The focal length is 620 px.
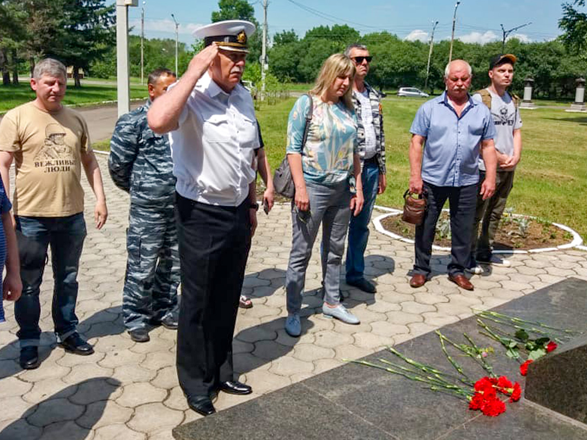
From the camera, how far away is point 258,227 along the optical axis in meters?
7.50

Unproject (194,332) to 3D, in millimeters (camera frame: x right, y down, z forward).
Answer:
(-527, 597, 3277)

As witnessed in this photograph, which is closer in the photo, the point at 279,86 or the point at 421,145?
the point at 421,145

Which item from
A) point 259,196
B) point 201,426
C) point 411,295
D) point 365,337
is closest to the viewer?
point 201,426

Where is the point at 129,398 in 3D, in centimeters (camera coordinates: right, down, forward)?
(-91, 99, 342)

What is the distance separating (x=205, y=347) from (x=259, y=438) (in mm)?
639

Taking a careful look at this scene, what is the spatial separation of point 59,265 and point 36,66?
1.20 meters

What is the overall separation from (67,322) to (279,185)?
166 cm

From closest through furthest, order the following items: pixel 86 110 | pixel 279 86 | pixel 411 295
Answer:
pixel 411 295, pixel 86 110, pixel 279 86

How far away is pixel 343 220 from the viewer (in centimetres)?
449

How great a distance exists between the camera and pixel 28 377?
11.9ft

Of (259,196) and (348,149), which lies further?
(259,196)

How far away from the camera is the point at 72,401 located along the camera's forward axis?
336 cm

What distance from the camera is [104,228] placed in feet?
23.9

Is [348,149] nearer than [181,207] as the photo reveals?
No

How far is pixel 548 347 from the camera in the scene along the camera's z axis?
386cm

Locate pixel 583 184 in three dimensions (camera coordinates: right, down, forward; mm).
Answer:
(5356, -652, 11671)

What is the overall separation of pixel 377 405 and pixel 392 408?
8cm

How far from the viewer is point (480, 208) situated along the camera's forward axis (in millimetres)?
5788

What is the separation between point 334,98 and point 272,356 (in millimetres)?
1772

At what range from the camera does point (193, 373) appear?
3.32 meters

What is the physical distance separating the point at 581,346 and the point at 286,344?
187 centimetres

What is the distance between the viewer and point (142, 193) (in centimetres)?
406
